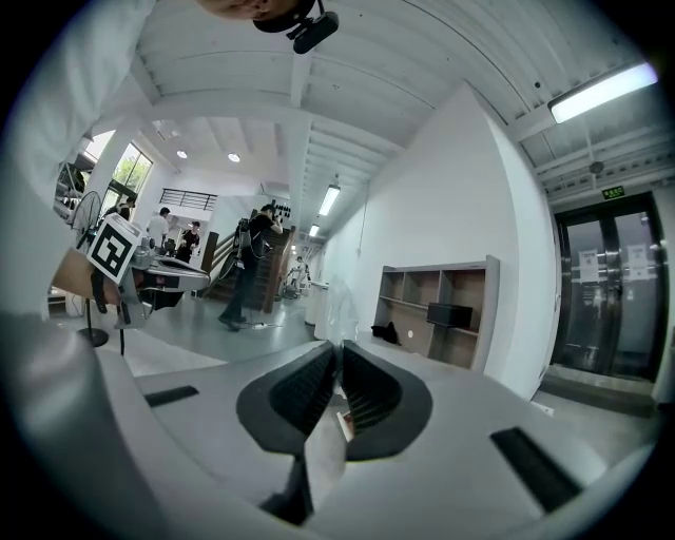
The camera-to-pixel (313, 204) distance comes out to 3.87 meters.
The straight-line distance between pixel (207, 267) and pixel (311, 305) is 2.31 meters.
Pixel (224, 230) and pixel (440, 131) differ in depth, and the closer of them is pixel (440, 131).
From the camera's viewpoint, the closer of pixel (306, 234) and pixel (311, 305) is pixel (311, 305).
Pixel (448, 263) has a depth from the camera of 0.88 meters.
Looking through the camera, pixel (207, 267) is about 2.67 meters away.
